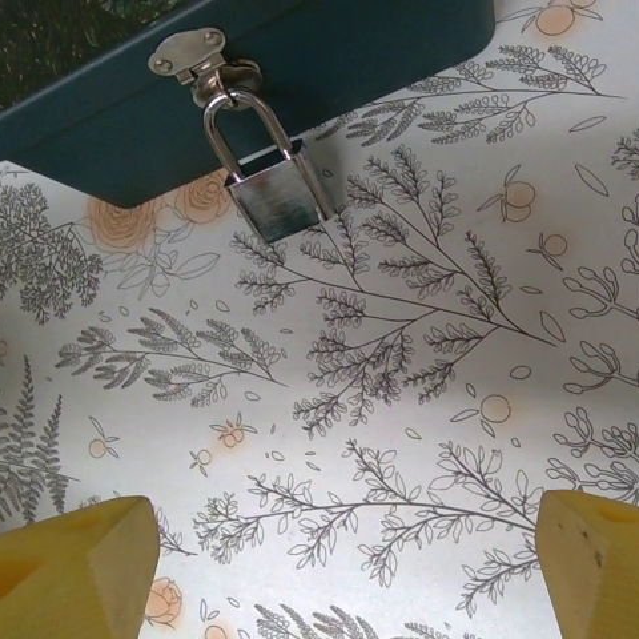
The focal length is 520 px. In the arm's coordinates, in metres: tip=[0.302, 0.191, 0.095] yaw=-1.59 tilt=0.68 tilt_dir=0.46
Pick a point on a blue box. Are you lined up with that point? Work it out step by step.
Blue box: at (350, 53)
Where the gripper would land if lowered straight down: (432, 464)
Error right in the picture ≈ -0.013 m
Error up in the picture ≈ 0.127 m
Picture right, in the arm's axes = (cos(yaw), sin(yaw)) = (cos(-1.59), sin(-1.59)) = (-0.019, -1.000)
Picture up, in the arm's axes = (-sin(yaw), cos(yaw)) = (1.000, -0.019)
Move = error right · picture right + error up · picture up = -0.013 · (-0.019, -1.000) + 0.127 · (1.000, -0.019) = (0.127, 0.011) m
Target = tip + move = (0.302, 0.191) + (0.127, 0.011) = (0.429, 0.202) m
Length of the move = √(0.127² + 0.011²) = 0.127 m
Lined up (within 0.02 m)? 0.127 ≥ 0.02, so no
